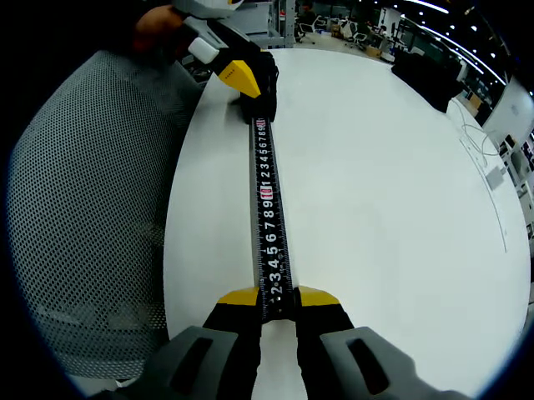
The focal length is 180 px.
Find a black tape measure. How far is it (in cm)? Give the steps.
Position in the image: (271, 243)
Edges: (255, 220), (283, 218)
Span in the image = sqrt((283 - 255)^2 + (220 - 218)^2) = 28 px
Physical span ≈ 2.3 cm
Distance from the camera = focal length * physical span / span in the image = 180 * 2.3 / 28 = 14.8 cm
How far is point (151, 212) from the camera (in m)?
0.165
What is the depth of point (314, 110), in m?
0.225
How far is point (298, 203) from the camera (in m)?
0.161
